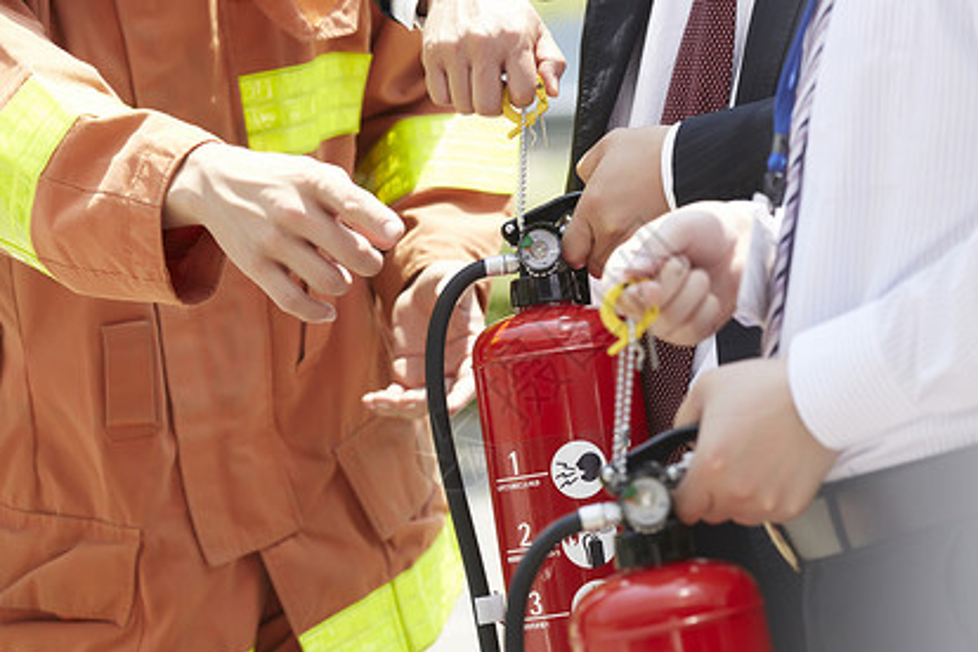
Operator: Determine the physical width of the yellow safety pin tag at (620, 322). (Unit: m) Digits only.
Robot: 0.04
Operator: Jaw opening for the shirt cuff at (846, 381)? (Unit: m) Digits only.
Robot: 0.08
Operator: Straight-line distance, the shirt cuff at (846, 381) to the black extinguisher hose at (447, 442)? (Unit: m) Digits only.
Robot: 0.55
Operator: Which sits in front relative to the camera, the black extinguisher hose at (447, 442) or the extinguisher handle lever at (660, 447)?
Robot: extinguisher handle lever
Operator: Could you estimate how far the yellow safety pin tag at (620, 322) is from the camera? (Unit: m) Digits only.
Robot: 1.65
